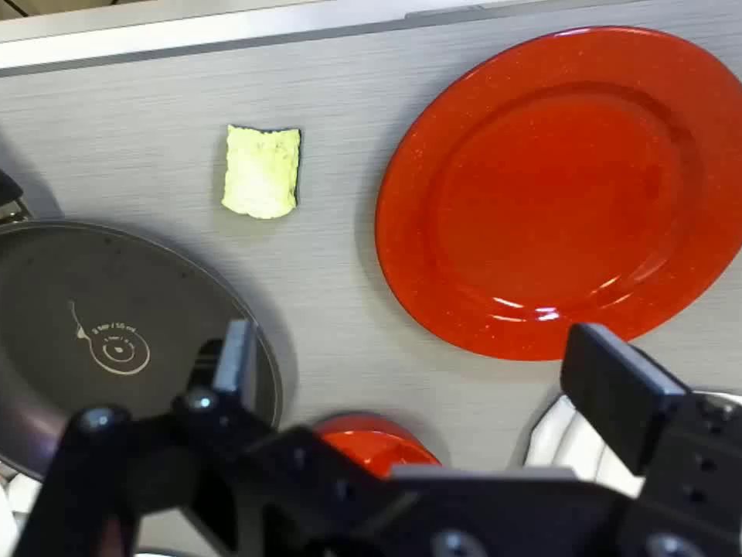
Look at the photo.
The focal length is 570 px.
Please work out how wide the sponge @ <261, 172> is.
Roughly 2.1 inches.

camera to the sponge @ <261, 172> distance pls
It's 16.0 inches away.

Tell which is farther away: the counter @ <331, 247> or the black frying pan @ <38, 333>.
That's the black frying pan.

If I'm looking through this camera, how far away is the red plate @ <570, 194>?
It's 16.4 inches away.

